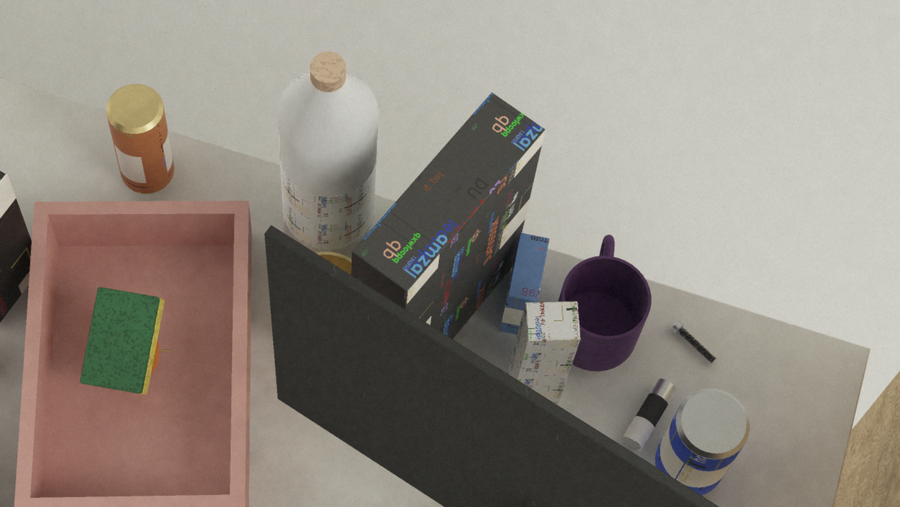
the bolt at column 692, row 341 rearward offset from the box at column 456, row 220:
1ft
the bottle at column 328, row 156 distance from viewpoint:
5ft
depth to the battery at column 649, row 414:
6ft
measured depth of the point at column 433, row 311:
5ft
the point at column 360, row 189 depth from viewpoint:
5ft
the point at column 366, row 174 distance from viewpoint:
5ft
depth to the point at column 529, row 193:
5ft
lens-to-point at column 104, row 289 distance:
5ft
